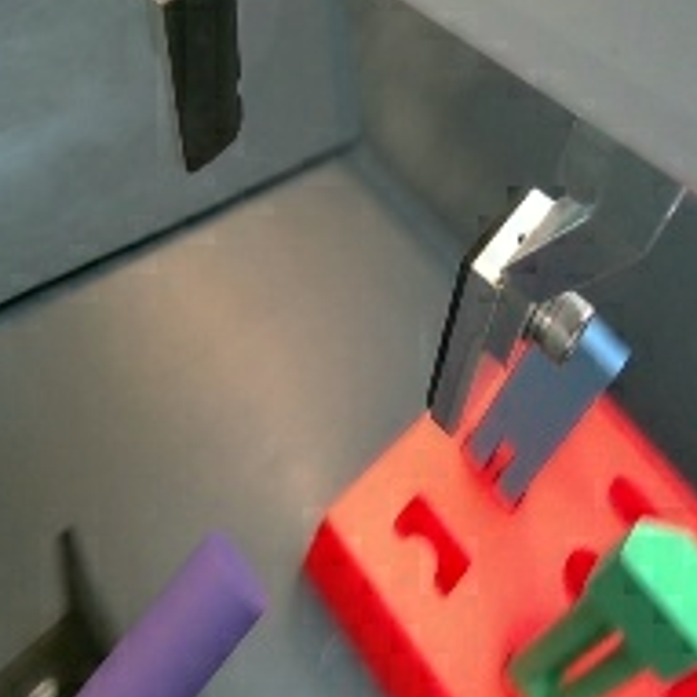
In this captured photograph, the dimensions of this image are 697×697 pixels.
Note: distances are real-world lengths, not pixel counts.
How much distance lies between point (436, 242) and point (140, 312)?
0.288 m

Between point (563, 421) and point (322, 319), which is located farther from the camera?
point (322, 319)

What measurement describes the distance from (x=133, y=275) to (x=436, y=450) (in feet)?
0.793

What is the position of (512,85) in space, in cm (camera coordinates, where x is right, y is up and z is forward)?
(14.0, 16.9, 50.5)

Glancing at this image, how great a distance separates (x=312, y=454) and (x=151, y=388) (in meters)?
0.115

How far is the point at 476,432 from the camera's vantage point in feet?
1.183

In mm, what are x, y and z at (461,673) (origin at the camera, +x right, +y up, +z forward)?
(57, -124, 294)

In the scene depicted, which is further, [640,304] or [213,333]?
[640,304]

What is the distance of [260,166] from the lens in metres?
0.512

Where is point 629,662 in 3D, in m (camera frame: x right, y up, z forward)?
(0.116, -0.098, 0.246)

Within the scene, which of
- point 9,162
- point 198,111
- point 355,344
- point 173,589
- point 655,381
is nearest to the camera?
point 198,111

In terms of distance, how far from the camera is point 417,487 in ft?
1.128

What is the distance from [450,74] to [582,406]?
12.30 inches

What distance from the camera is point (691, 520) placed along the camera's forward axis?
40.8 centimetres

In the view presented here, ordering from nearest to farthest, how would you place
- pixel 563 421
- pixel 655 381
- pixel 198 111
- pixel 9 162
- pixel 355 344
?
pixel 198 111, pixel 563 421, pixel 9 162, pixel 355 344, pixel 655 381

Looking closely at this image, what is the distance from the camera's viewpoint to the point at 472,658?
301mm

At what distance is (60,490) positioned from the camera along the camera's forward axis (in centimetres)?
31.9

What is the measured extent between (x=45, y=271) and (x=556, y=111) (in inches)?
16.22

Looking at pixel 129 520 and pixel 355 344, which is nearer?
pixel 129 520

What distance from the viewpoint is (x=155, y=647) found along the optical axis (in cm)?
20.3

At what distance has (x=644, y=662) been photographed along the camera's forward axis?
24.0 cm

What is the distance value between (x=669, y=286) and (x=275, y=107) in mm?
349

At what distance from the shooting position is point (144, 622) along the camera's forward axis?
0.211 meters
